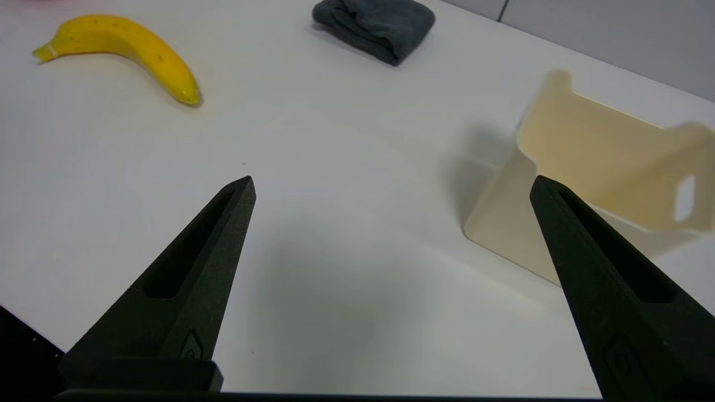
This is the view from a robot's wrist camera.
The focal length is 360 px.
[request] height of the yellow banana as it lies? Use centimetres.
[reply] 3.8 centimetres
